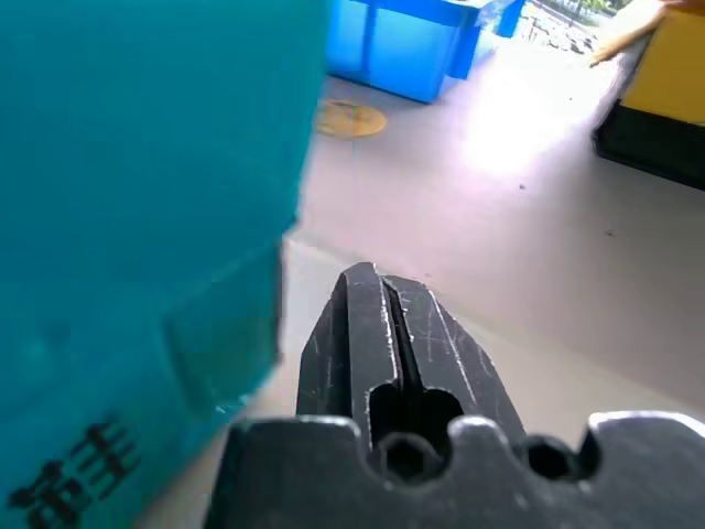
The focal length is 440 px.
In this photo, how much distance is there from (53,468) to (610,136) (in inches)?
12.19

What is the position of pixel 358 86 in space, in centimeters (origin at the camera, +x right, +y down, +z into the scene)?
(0.9, -13.2, 32.3)

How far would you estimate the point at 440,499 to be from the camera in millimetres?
43

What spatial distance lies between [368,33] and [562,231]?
187 millimetres

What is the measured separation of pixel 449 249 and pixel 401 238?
2.2 cm

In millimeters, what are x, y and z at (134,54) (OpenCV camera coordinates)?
(-30, -29, 61)

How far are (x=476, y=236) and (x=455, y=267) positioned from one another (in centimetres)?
2.8

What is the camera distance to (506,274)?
18.1cm

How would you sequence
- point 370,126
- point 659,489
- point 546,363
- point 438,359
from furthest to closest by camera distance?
point 370,126
point 546,363
point 438,359
point 659,489

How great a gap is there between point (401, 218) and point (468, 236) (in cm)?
3.2

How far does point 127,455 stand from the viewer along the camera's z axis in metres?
0.086

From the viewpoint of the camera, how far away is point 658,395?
0.466 ft

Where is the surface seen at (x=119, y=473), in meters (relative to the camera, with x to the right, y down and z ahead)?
(-0.046, 0.042, 0.086)

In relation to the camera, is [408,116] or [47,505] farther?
[408,116]

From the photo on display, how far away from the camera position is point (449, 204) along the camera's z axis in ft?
0.711

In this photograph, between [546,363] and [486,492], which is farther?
[546,363]

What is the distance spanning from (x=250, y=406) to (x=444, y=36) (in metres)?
0.260

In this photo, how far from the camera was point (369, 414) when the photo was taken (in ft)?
0.198

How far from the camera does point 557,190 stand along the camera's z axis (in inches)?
9.74

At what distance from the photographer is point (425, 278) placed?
0.567 ft

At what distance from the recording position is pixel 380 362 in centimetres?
6.6

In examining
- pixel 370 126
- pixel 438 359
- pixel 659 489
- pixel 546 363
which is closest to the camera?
pixel 659 489

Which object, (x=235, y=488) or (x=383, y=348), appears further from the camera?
(x=383, y=348)
